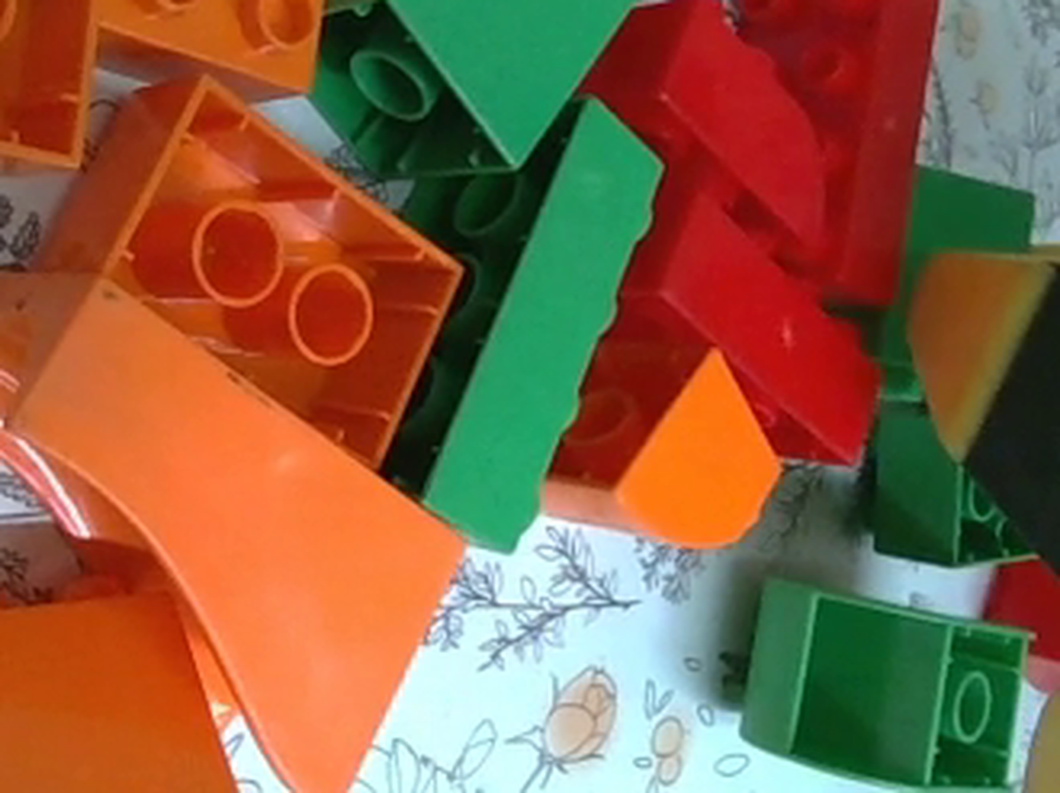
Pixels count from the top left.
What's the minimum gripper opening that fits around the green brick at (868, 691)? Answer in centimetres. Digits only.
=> 3.1
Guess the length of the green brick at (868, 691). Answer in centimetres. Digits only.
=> 5.4
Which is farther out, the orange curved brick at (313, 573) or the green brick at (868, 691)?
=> green brick
